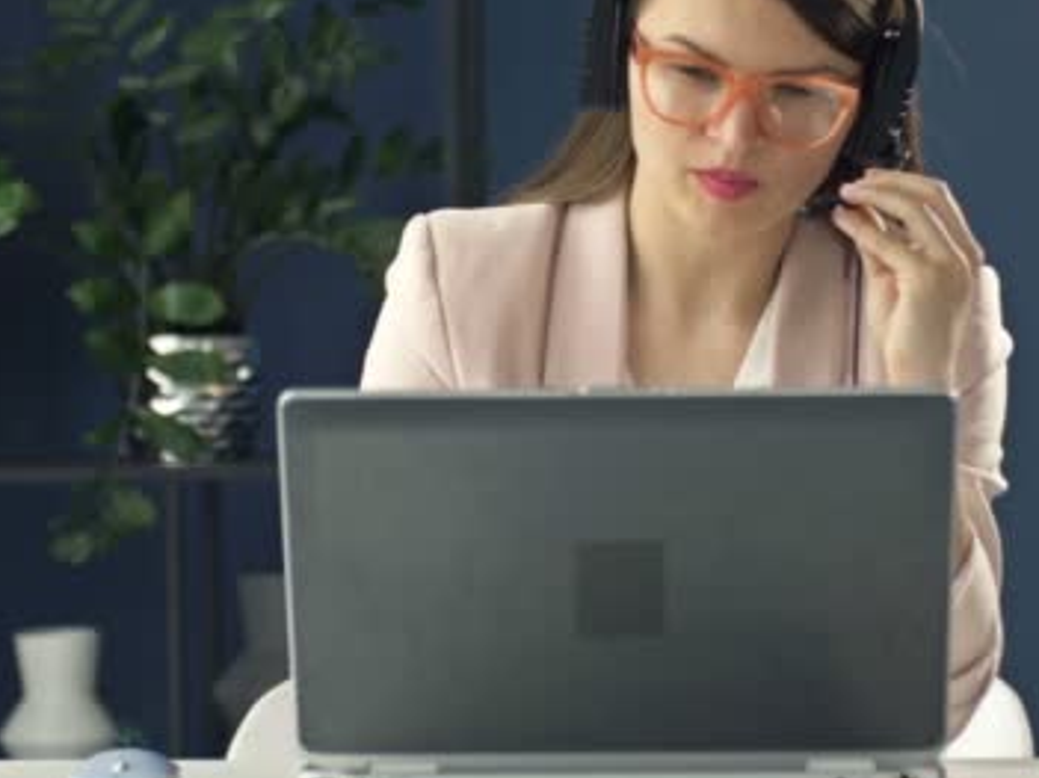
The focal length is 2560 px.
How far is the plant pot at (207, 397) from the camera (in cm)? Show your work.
Opposite edges: (186, 334), (186, 462)
Real size ≈ 16.3 cm
Size in pixels = 462 − 334 = 128 px
Depth = focal length × real size ÷ size in pixels = 2560 × 16.3 ÷ 128 = 326.0 cm
